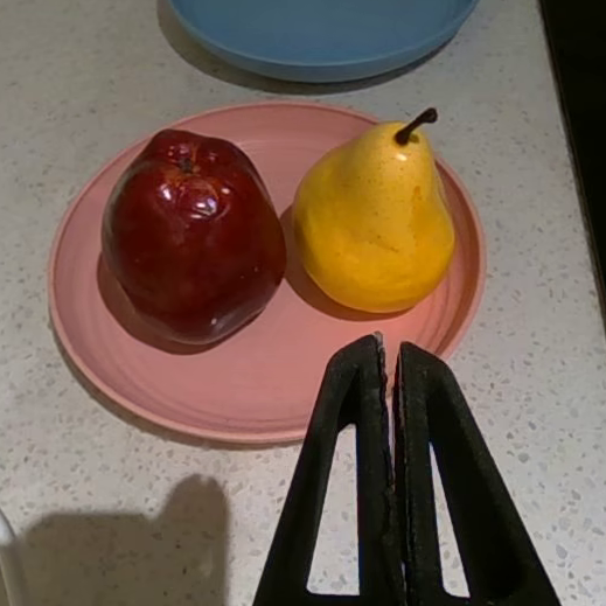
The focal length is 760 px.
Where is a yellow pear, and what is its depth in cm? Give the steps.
Location: (374, 225)
Endpoints: (360, 136), (386, 312)
Apparent size = sqrt((386 - 360)**2 + (312 - 136)**2) = 178 px
Real size ~ 7.4 cm
Depth = focal length * real size / apparent size = 760 * 7.4 / 178 = 31.6 cm
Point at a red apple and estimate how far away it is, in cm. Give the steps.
Location: (192, 231)
Endpoints: (141, 153), (247, 321)
Apparent size = sqrt((247 - 141)**2 + (321 - 153)**2) = 199 px
Real size ~ 7.7 cm
Depth = focal length * real size / apparent size = 760 * 7.7 / 199 = 29.4 cm
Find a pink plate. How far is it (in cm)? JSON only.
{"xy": [228, 392], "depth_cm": 33.0}
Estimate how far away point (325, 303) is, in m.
0.350
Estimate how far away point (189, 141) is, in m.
0.290
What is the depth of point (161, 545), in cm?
29.9
